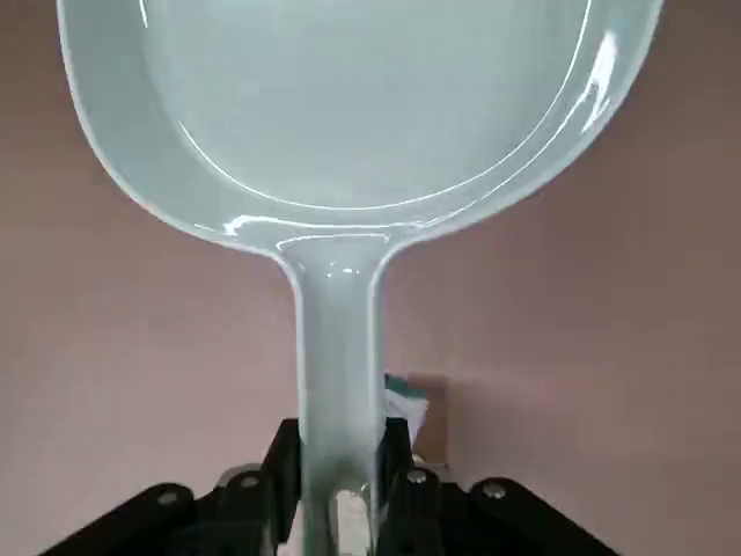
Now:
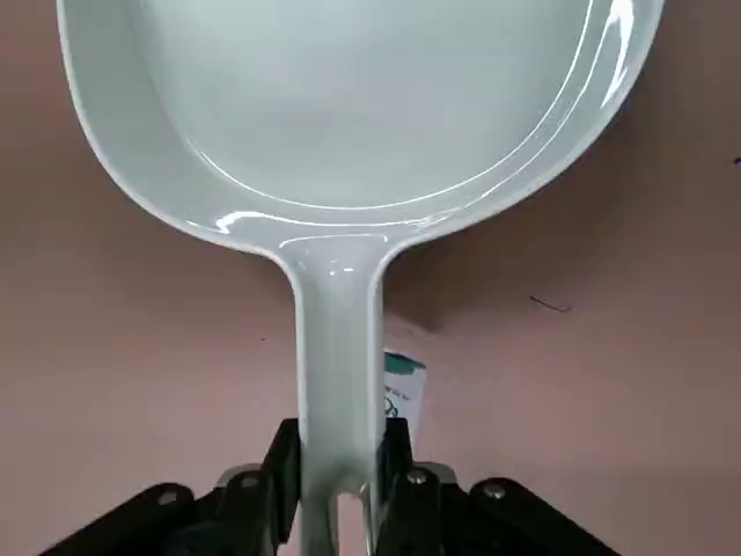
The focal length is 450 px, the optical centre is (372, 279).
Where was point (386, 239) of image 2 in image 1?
moved
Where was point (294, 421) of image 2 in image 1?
on the gripper
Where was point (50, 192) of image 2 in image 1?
out of view
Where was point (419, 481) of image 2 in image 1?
on the gripper
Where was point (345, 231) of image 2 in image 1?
moved
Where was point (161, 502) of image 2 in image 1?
on the gripper
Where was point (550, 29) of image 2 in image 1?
out of view
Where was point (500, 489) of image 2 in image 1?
on the gripper
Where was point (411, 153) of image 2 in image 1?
out of view
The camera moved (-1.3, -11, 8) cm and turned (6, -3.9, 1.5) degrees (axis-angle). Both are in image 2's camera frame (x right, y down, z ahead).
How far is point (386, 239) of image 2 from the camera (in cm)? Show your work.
Match in image 1: it moved, so can't triangulate
Estimated depth ~ 16.6 cm
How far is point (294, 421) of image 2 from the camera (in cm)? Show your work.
Match in image 1: it moves with the camera, so can't triangulate
Estimated depth ~ 14.4 cm
